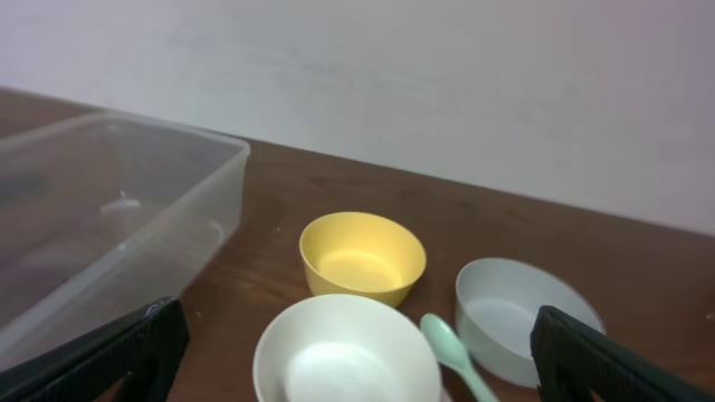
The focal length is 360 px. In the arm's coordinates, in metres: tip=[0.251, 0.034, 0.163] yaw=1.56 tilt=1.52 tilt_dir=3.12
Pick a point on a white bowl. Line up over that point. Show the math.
White bowl: pixel (343, 352)
Where the gripper would land: below the image
Error right in the image ≈ 0.006 m
Error up in the image ≈ 0.129 m
Image right, in the arm's axes = (cos(yaw), sin(yaw)) = (cos(1.56), sin(1.56)) = (0.011, 1.000)
Image up, in the arm's axes = (-sin(yaw), cos(yaw)) = (-1.000, 0.011)
Move = error right × image right + error up × image up = 0.006 × (0.011, 1.000) + 0.129 × (-1.000, 0.011) = (-0.129, 0.007) m
Goal = tip + move = (0.251, 0.034) + (-0.129, 0.007) = (0.122, 0.041) m
Distance to move = √((-0.129)² + 0.007²) = 0.129 m
Lined up before the move (within 0.02 m)? 0.129 ≥ 0.02, so no
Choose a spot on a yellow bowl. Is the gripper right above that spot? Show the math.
Yellow bowl: pixel (363, 256)
Where the gripper would land: below the image
Error right in the image ≈ 0.023 m
Error up in the image ≈ 0.255 m
Image right, in the arm's axes = (cos(yaw), sin(yaw)) = (cos(1.56), sin(1.56)) = (0.011, 1.000)
Image up, in the arm's axes = (-sin(yaw), cos(yaw)) = (-1.000, 0.011)
Move = error right × image right + error up × image up = 0.023 × (0.011, 1.000) + 0.255 × (-1.000, 0.011) = (-0.255, 0.026) m
Goal = tip + move = (0.251, 0.034) + (-0.255, 0.026) = (-0.004, 0.060) m
Distance to move = √((-0.255)² + 0.026²) = 0.256 m
Lined up (within 0.02 m)? 0.256 ≥ 0.02, so no
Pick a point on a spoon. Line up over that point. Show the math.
Spoon: pixel (445, 344)
Where the gripper would land: below the image
Error right in the image ≈ 0.091 m
Error up in the image ≈ 0.147 m
Image right, in the arm's axes = (cos(yaw), sin(yaw)) = (cos(1.56), sin(1.56)) = (0.011, 1.000)
Image up, in the arm's axes = (-sin(yaw), cos(yaw)) = (-1.000, 0.011)
Move = error right × image right + error up × image up = 0.091 × (0.011, 1.000) + 0.147 × (-1.000, 0.011) = (-0.146, 0.093) m
Goal = tip + move = (0.251, 0.034) + (-0.146, 0.093) = (0.105, 0.127) m
Distance to move = √((-0.146)² + 0.093²) = 0.173 m
Lined up before the move (within 0.02 m)? 0.173 ≥ 0.02, so no
